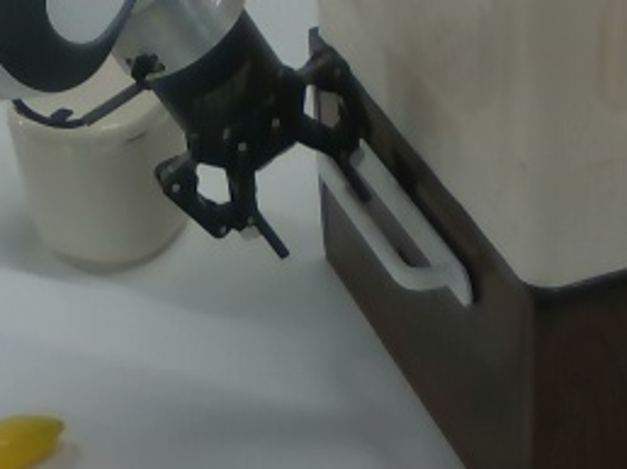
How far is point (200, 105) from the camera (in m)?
0.87
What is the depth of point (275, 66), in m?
0.89
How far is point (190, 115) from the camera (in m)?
0.88
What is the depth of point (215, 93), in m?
0.87
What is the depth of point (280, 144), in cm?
92.7
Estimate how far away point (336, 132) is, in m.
0.95
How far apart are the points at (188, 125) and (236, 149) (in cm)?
3.8
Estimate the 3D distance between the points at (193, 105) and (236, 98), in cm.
2.6
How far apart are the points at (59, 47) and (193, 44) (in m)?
0.12
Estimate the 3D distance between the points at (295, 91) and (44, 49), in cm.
22.0
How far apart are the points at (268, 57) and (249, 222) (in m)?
0.12
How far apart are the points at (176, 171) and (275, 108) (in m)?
0.07
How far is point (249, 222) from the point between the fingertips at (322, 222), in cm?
5.9
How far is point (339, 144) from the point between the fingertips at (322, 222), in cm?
6.5
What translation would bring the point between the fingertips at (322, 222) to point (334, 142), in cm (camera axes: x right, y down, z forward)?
0.2, -5.2, -4.2
